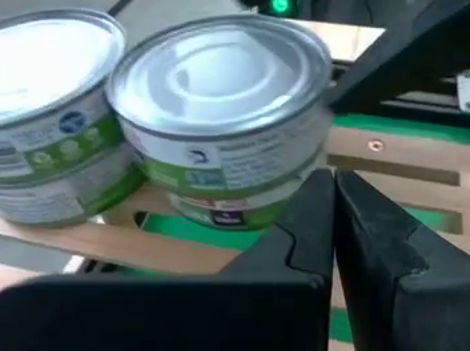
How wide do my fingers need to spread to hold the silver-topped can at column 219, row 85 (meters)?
Best guess: 0.079m.
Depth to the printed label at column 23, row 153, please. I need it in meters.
I'd estimate 0.158m.
